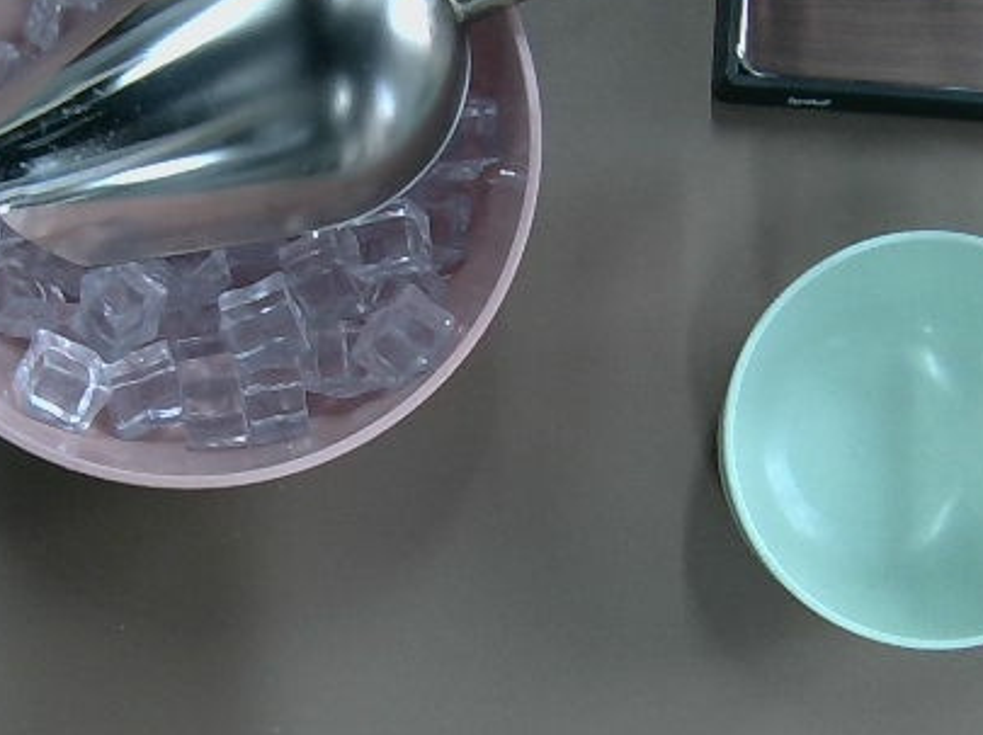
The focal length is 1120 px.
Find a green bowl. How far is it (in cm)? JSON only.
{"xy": [930, 435], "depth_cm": 40.6}
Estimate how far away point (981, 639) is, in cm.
35.8
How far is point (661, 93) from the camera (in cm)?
41.7
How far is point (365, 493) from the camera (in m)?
0.409
